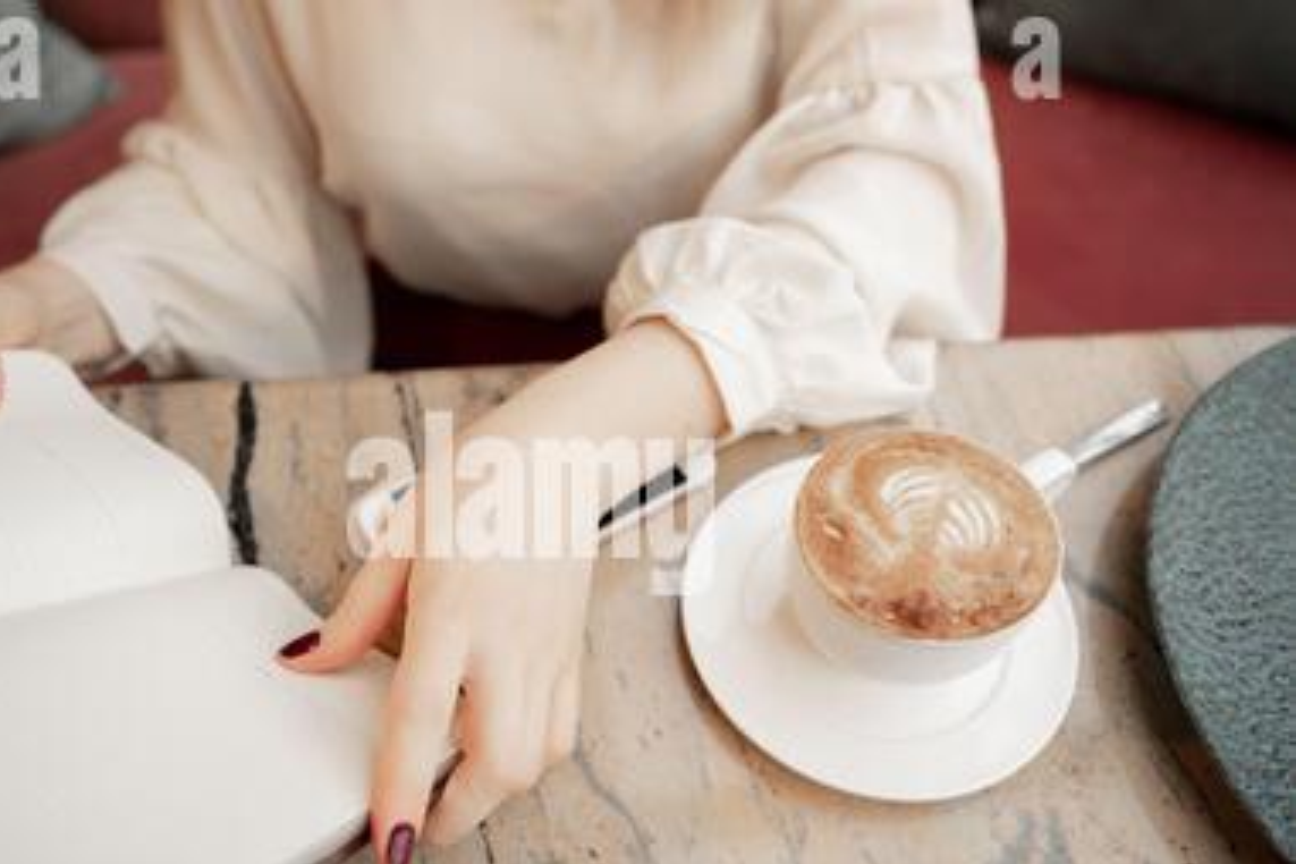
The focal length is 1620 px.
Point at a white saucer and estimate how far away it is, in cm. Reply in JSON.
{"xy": [848, 702], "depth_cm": 62.2}
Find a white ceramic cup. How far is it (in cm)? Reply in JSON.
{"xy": [896, 648], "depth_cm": 58.1}
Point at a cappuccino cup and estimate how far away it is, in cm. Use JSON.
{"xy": [920, 556], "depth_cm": 59.0}
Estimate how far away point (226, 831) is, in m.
0.53
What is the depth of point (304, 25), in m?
0.80
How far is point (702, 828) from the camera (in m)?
0.61
